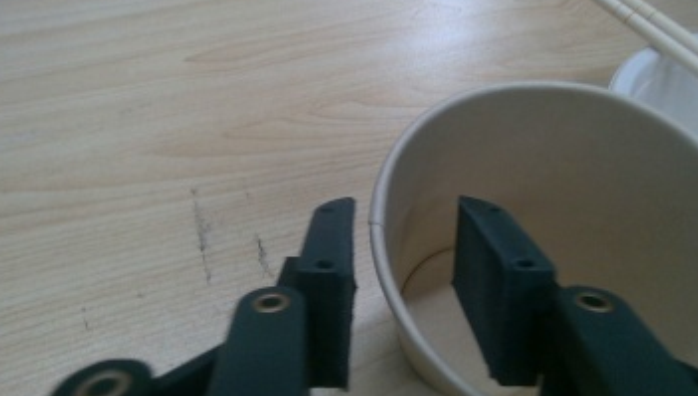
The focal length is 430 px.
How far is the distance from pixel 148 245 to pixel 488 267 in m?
0.134

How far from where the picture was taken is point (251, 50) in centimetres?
22.7

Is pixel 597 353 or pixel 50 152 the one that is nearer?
pixel 597 353

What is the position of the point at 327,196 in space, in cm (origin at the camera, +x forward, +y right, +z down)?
(18.0, -0.9, -0.1)

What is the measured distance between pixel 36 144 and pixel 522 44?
0.245 m

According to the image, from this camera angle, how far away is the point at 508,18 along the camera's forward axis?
9.87 inches

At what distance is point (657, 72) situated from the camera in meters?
0.169

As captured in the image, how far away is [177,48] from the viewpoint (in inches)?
8.92

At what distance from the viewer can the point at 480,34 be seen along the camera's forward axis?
0.242m

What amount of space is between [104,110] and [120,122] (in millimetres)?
12

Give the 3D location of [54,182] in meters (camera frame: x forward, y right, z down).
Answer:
(0.180, -0.121, -0.006)

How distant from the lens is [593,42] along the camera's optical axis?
0.242m

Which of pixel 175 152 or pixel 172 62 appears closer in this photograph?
pixel 175 152

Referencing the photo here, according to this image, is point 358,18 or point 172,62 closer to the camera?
point 172,62

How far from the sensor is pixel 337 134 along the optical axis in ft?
0.652

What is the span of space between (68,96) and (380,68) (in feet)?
0.492

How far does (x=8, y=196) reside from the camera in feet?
0.578

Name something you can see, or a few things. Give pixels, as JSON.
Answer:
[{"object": "cup", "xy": [619, 198]}]
